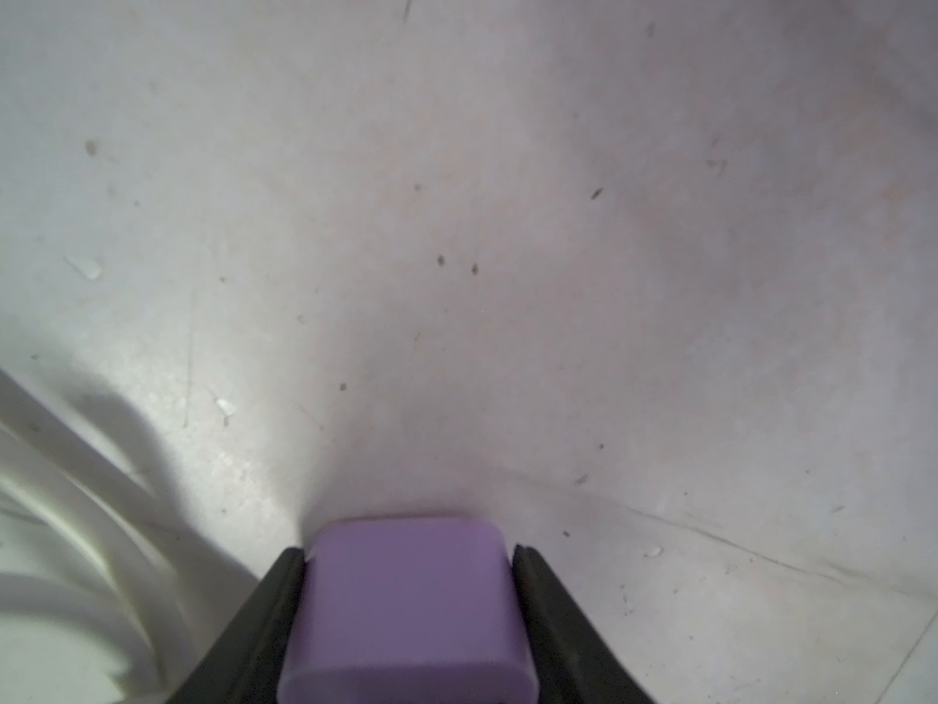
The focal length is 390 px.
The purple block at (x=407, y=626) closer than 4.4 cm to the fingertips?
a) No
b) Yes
b)
